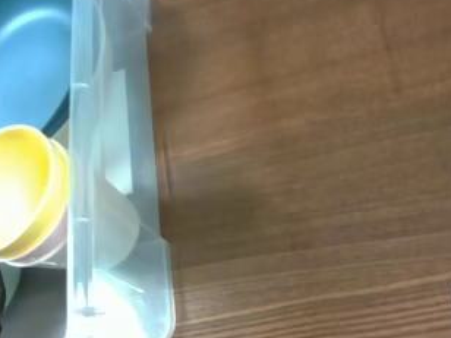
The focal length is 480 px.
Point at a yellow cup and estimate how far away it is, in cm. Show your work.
Position in the image: (9, 182)
Opposite edges: (8, 126), (8, 259)
Size in the image = 259 − 126 = 133 px
True size ≈ 7.8 cm
Depth = focal length × true size ÷ size in the image = 480 × 7.8 ÷ 133 = 28.2 cm
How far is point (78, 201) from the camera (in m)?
0.236
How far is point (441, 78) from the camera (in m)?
0.347
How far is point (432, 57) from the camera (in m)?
0.356
